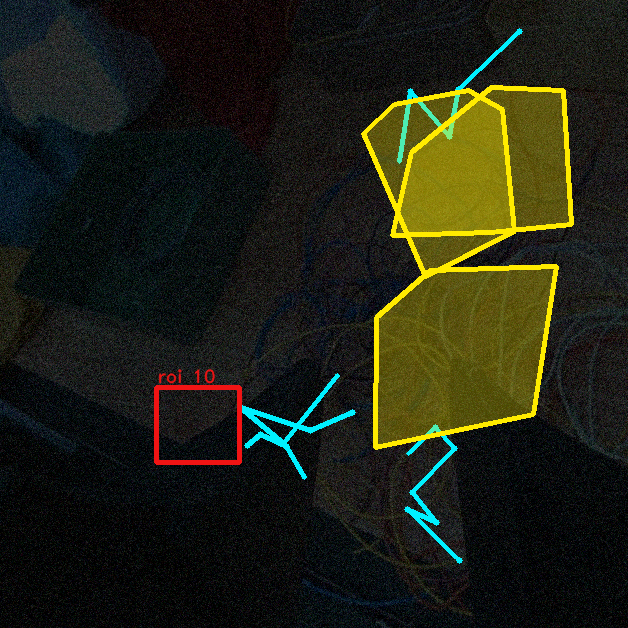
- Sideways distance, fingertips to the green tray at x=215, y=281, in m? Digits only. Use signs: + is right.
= -0.145
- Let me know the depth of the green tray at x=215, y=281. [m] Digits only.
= 0.477
